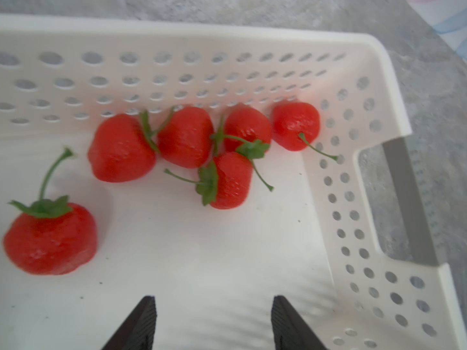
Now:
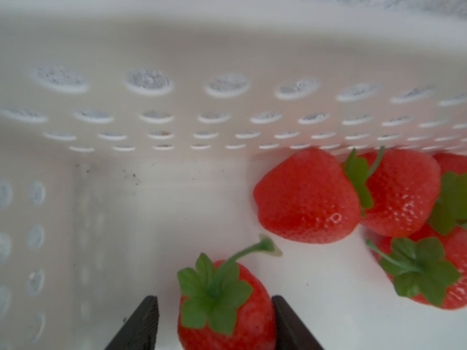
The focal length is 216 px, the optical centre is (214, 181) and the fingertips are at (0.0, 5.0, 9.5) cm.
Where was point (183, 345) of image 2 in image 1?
[7, 252]
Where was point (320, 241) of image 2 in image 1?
[132, 177]
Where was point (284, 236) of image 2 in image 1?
[110, 180]
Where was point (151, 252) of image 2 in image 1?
[2, 213]
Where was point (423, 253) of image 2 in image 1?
[206, 173]
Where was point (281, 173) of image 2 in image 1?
[97, 134]
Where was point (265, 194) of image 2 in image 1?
[93, 153]
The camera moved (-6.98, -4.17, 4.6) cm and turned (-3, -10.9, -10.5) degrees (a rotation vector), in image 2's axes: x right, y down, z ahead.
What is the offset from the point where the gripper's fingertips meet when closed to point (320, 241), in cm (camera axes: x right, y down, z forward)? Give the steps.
Same point in image 1: (132, 177)
Lens distortion: small
Without the rotation = (132, 177) rotated by (3, 10.9, 10.5) degrees = (179, 156)
Parallax in x = 179 - 320 = -141 px
Pixels from centre = 179 - 214 = -35 px
Depth = (focal length · move right - pixels from centre · move ahead) / parallax = (216 · (-6.98) - (-35) · 4.6) / (-141) = (-1507.68 - (-161)) / (-141) = -1346.68 / (-141) = 9.6 cm
Right of the camera ≈ 4.7 cm
Down from the camera ≈ 2.5 cm
Offset = (right, down, depth) - fingertips = (4.7, 2.5, 9.6) - (0.0, 5.0, 9.5) = (4.7, -2.5, 0.1) cm
If I closed now, would that point be between the fingertips? no
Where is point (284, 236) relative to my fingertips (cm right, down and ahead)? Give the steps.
Same point in image 1: (110, 180)
Lens distortion: small
Without the rotation = (110, 180) rotated by (3, 10.9, 10.5) degrees = (159, 155)
Parallax in x = 159 - 284 = -125 px
Pixels from centre = 159 - 214 = -55 px
Depth = (focal length · move right - pixels from centre · move ahead) / parallax = (216 · (-6.98) - (-55) · 4.6) / (-125) = (-1507.68 - (-253)) / (-125) = -1254.68 / (-125) = 10.0 cm
Right of the camera ≈ 3.3 cm
Down from the camera ≈ 2.4 cm
Offset = (right, down, depth) - fingertips = (3.3, 2.4, 10.0) - (0.0, 5.0, 9.5) = (3.3, -2.6, 0.5) cm
If I closed now, would that point be between the fingertips? no
